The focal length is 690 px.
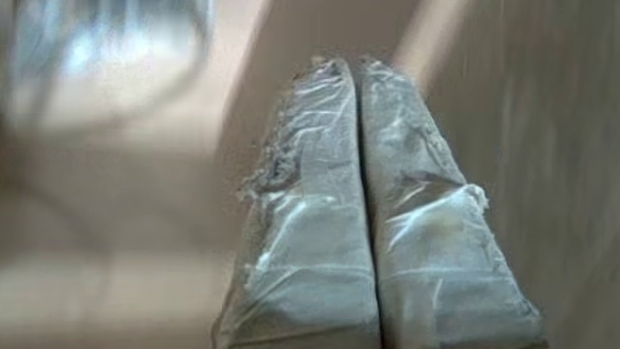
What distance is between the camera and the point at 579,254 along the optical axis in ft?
1.143

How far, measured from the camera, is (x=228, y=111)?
1.269ft

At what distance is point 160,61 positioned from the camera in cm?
34.8

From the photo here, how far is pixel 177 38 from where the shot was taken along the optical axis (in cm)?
34.4

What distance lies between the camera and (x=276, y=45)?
354mm

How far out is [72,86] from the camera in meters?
0.338

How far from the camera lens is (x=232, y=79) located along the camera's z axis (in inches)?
14.72

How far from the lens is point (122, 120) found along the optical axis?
360mm
